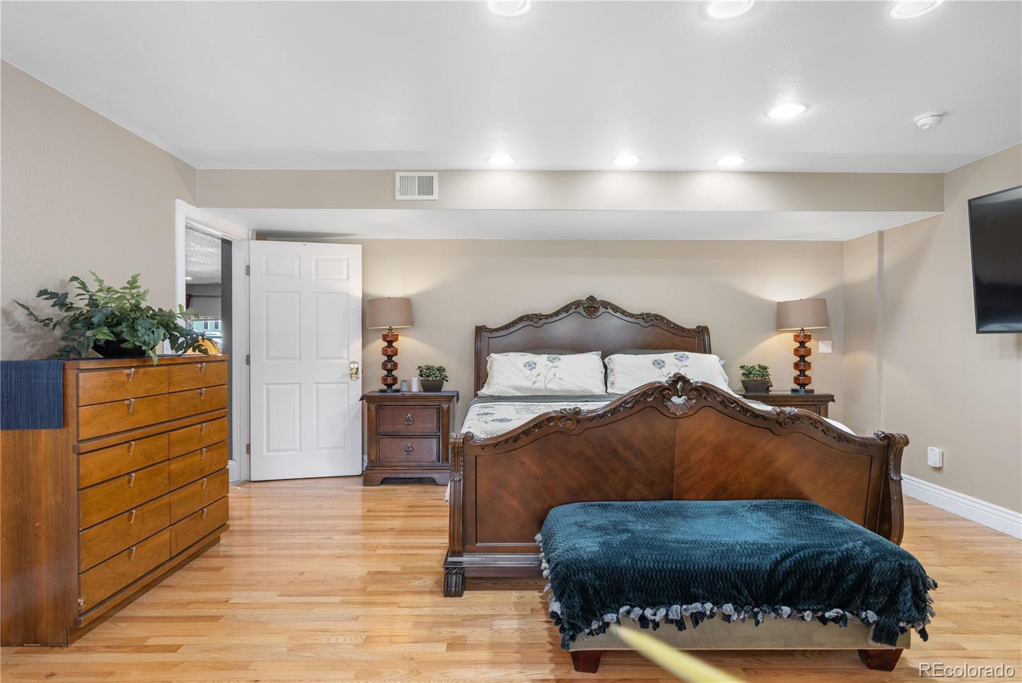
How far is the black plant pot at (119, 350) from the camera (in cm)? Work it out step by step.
Opposite edges: (93, 350), (145, 350)
Real size ≈ 22.2 cm
Size in the image = 145 - 93 = 52 px
Focal length ≈ 520 px
Depth = focal length × real size / size in the image = 520 × 22.2 / 52 = 222.0 cm
